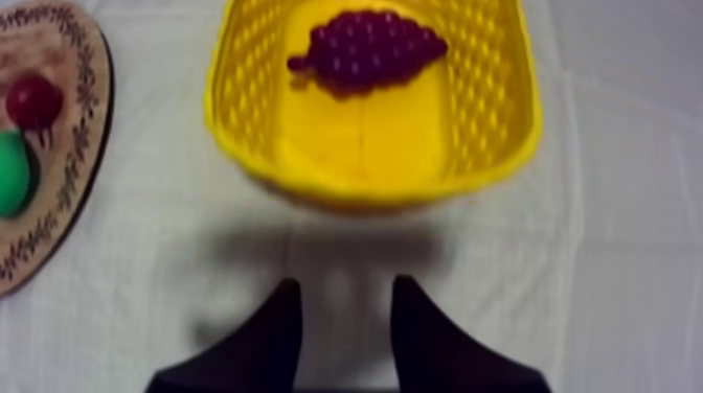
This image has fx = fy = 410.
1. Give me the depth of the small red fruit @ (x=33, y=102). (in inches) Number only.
9
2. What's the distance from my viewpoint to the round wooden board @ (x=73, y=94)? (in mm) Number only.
269
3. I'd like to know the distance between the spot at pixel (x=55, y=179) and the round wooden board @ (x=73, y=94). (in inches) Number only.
3
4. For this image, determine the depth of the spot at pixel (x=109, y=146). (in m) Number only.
0.27
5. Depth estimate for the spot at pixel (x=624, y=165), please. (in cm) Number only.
33
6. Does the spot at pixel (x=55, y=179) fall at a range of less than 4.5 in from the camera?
Nope
